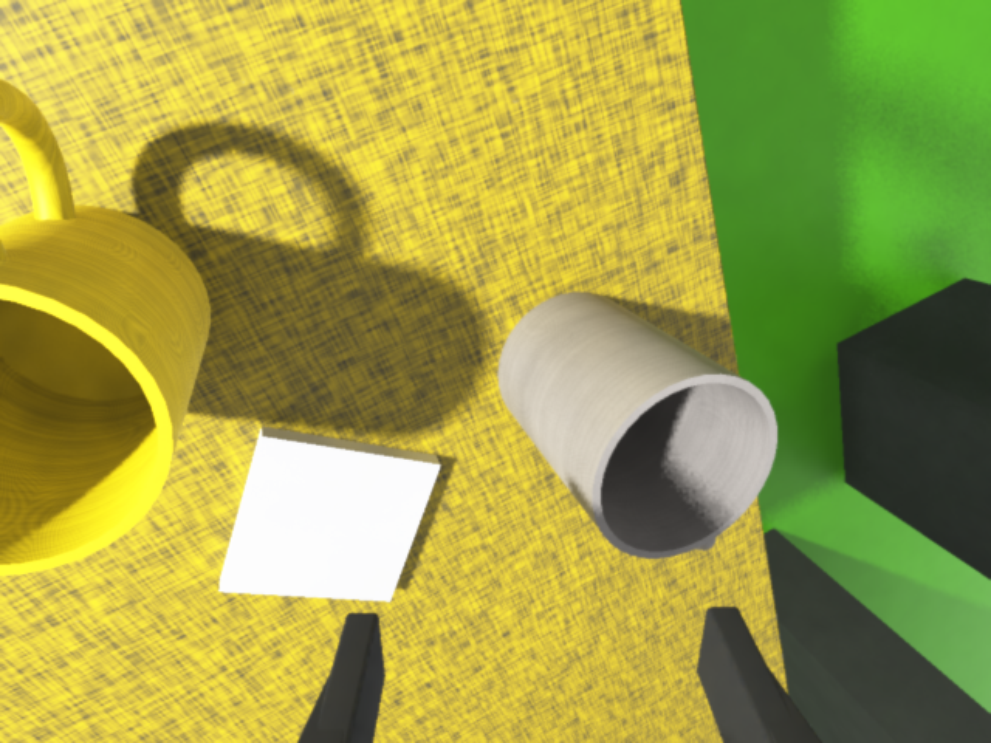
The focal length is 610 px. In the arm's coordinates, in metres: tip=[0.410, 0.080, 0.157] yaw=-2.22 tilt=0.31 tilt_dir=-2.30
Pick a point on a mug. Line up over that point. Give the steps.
Mug: pixel (674, 448)
Going straight down, the gripper lands at: (407, 368)
Gap right in the picture ~ 0.101 m
Gap up in the picture ~ -0.030 m
Picture right, in the arm's axes = (cos(yaw), sin(yaw)) = (cos(-2.22), sin(-2.22)) = (-0.605, -0.797)
Picture up, in the arm's axes = (-sin(yaw), cos(yaw)) = (0.797, -0.605)
Move = gap right * picture right + gap up * picture up = 0.101 * (-0.605, -0.797) + (-0.030) * (0.797, -0.605) = (-0.085, -0.062) m
Goal = tip + move = (0.410, 0.080) + (-0.085, -0.062) = (0.325, 0.018) m
Distance to move = sqrt((-0.085)**2 + (-0.062)**2) = 0.105 m
Already lined up (within 0.02 m)? 0.105 >= 0.02, so no
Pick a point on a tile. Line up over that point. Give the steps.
Tile: pixel (325, 517)
Going straight down, the gripper lands at: (407, 368)
Gap right in the picture ~ -0.043 m
Gap up in the picture ~ -0.061 m
Picture right, in the arm's axes = (cos(yaw), sin(yaw)) = (cos(-2.22), sin(-2.22)) = (-0.605, -0.797)
Picture up, in the arm's axes = (-sin(yaw), cos(yaw)) = (0.797, -0.605)
Move = gap right * picture right + gap up * picture up = -0.043 * (-0.605, -0.797) + (-0.061) * (0.797, -0.605) = (-0.023, 0.071) m
Goal = tip + move = (0.410, 0.080) + (-0.023, 0.071) = (0.387, 0.151) m
Distance to move = sqrt((-0.023)**2 + 0.071**2) = 0.075 m
Already lined up (within 0.02 m)? 0.075 >= 0.02, so no
